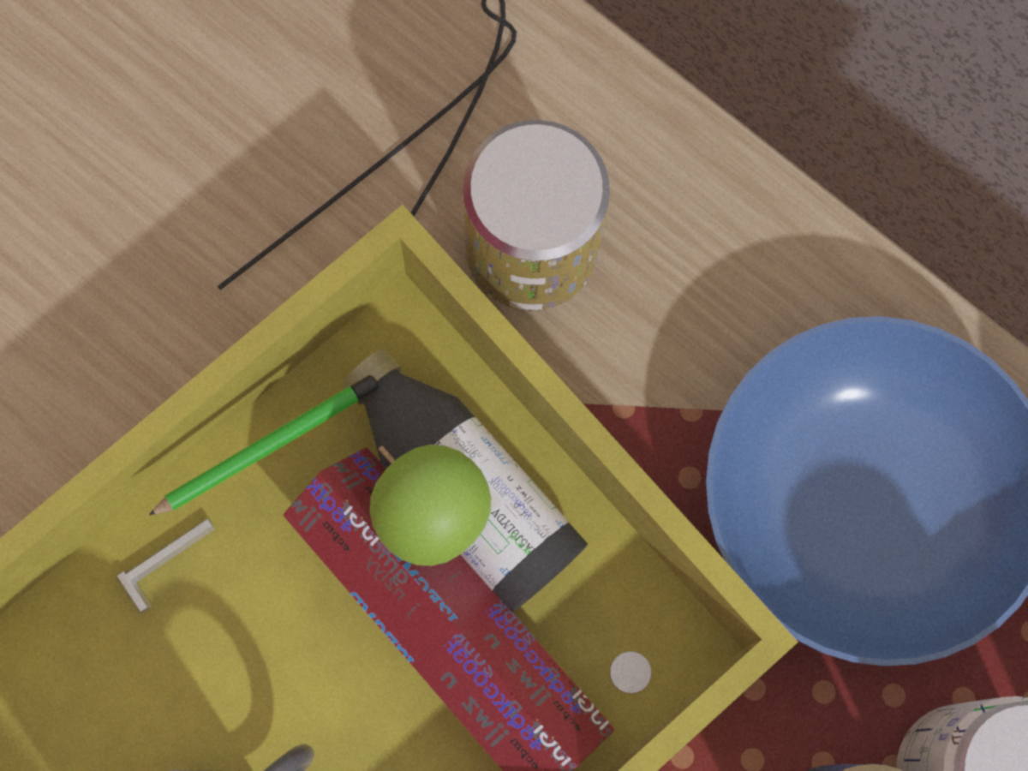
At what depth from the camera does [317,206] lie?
102.4 centimetres

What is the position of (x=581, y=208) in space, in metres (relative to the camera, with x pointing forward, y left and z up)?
(0.912, -0.034, 0.088)

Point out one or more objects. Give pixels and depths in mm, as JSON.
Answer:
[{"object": "pen", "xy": [266, 445], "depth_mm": 931}, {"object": "bottle", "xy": [518, 506], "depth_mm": 935}]

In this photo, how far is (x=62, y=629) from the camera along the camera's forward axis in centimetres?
97.0

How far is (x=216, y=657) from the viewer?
96.9 centimetres

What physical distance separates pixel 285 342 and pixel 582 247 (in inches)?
6.41

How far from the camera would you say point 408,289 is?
3.320 ft

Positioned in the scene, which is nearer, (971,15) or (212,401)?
(212,401)

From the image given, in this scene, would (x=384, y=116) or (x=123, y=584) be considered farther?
(x=384, y=116)

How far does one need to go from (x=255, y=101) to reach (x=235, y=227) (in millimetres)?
75

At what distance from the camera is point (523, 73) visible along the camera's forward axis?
3.421ft

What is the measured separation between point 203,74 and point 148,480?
0.239 metres

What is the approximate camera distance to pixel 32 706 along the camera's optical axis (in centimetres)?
96.2

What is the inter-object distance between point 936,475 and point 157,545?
42.3cm

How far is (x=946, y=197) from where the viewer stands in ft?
4.720

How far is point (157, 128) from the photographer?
3.387 ft

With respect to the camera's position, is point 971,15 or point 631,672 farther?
point 971,15

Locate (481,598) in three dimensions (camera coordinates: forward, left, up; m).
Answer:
(0.939, 0.017, -0.110)
